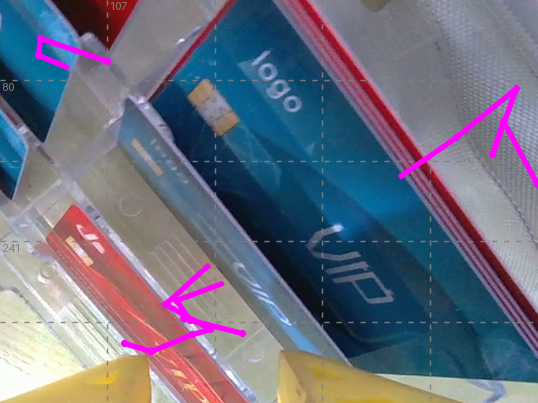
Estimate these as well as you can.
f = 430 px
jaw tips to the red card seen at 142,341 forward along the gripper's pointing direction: 4 centimeters.
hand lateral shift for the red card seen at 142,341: Left: 2 centimeters.
